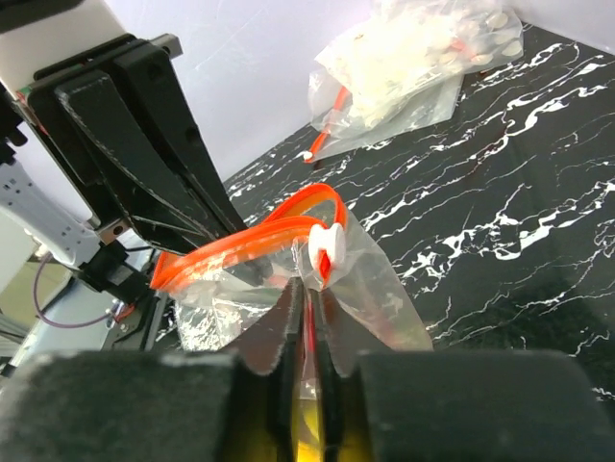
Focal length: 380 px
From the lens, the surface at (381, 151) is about 55.5 centimetres away.
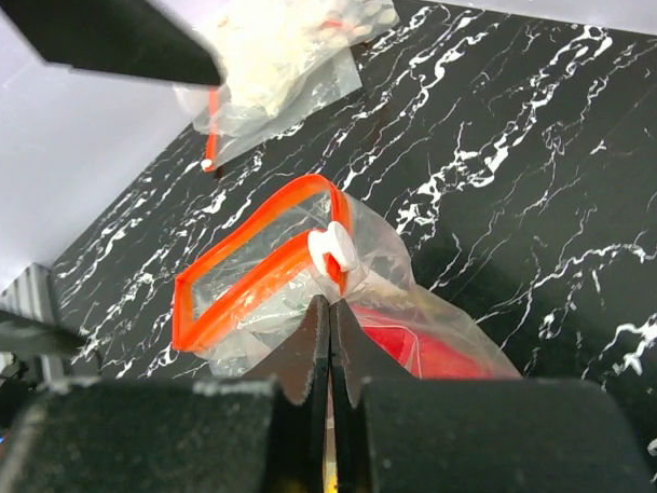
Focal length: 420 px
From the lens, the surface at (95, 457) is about 3.0 centimetres away.
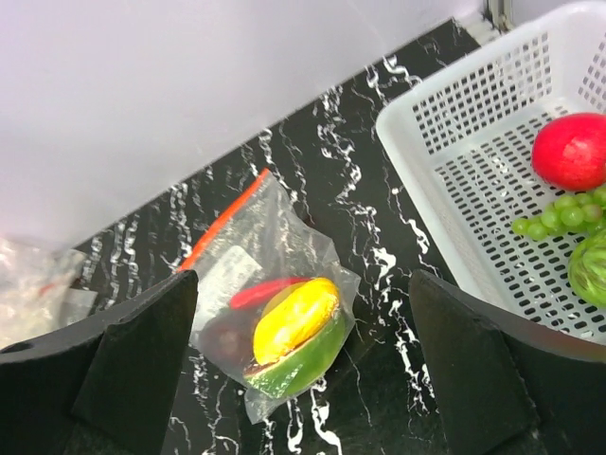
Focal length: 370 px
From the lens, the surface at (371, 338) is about 44.3 centimetres away.
